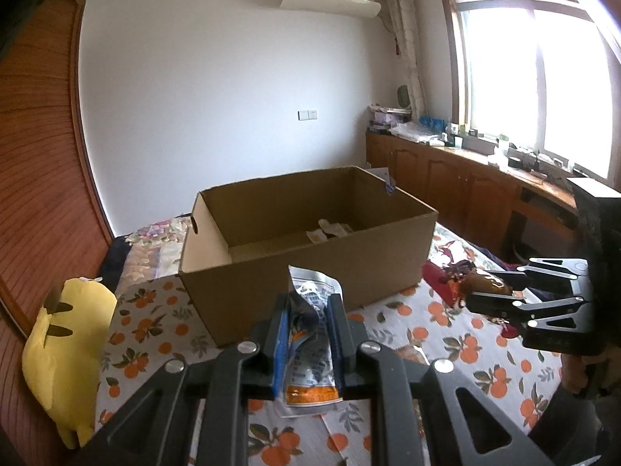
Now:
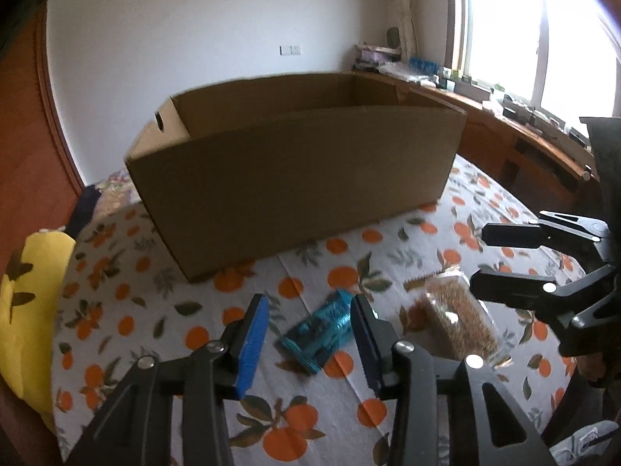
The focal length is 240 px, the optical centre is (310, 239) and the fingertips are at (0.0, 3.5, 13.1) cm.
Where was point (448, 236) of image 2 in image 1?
[421, 316]
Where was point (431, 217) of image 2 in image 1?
[409, 300]
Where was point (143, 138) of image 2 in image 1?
[186, 248]
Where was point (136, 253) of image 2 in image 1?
[175, 319]
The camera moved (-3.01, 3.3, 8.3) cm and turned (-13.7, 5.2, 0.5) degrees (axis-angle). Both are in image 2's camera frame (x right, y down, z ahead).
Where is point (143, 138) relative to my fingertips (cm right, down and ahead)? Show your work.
Match in image 1: (186, 248)
Lens distortion: too large to triangulate
Depth ≈ 13.4 cm
Right of the camera ≈ -12.4 cm
Down from the camera ≈ -7.5 cm
From the fingertips = (right, down, depth) - fingertips = (-12.4, -7.5, 13.4) - (0.0, 3.5, 13.1) = (-12.4, -11.0, 0.3) cm
Would the fingertips close on that exact spot? no
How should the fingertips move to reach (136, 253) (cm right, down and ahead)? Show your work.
Match in image 1: (175, 319)
Lens distortion: too large to triangulate
Depth ≈ 21.5 cm
Right of the camera ≈ -19.4 cm
Down from the camera ≈ 1.6 cm
From the fingertips = (right, down, depth) - fingertips = (-19.4, 1.6, 21.5) - (0.0, 3.5, 13.1) = (-19.4, -1.9, 8.4) cm
Would the fingertips close on that exact spot? no
